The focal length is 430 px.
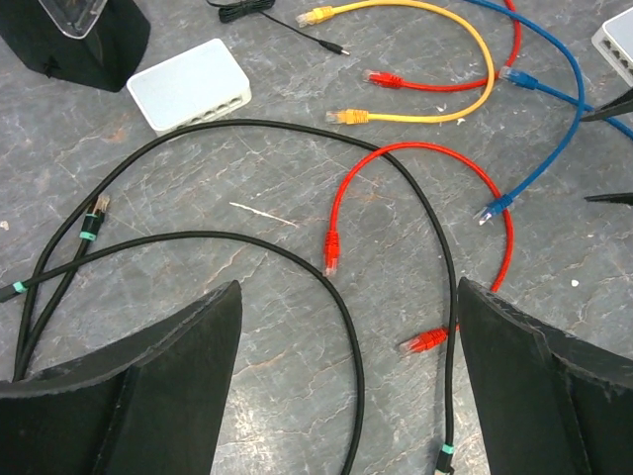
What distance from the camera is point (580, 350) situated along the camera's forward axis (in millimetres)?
82

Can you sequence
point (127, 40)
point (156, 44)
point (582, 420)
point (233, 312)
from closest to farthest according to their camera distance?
point (582, 420) → point (233, 312) → point (127, 40) → point (156, 44)

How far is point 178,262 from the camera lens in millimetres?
402

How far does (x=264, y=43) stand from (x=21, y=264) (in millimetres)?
320

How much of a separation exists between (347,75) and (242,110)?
119 mm

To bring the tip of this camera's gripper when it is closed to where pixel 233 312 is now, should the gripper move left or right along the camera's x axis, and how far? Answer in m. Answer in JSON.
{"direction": "left", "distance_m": 0.038}

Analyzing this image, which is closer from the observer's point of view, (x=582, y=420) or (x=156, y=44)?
(x=582, y=420)

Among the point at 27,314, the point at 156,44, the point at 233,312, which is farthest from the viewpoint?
the point at 156,44

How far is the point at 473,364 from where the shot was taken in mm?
125

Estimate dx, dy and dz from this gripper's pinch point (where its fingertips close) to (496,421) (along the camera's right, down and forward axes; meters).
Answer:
(0.034, 0.028, -0.043)

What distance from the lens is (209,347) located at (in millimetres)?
115

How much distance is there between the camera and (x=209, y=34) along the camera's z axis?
47.7 centimetres

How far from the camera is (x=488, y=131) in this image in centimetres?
44.5

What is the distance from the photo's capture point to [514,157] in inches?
17.18

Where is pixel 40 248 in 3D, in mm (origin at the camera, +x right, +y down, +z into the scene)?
(-246, 10, 405)

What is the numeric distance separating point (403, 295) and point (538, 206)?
17.2cm

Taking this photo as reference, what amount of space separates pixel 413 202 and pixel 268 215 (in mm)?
143

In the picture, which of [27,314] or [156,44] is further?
[156,44]

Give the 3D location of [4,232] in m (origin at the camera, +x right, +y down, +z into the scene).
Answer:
(-0.279, -0.005, 0.409)

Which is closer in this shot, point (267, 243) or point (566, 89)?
point (267, 243)

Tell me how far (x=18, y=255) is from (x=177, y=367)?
1.266 feet

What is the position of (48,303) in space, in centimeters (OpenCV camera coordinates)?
(-22.8, 5.6, 38.6)

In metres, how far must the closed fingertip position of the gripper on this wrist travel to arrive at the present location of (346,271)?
0.25

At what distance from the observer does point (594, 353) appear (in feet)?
0.27

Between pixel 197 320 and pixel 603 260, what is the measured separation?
1.421ft

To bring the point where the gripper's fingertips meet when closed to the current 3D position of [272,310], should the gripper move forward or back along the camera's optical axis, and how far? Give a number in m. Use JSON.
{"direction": "forward", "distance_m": 0.240}

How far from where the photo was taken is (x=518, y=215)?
1.367 feet
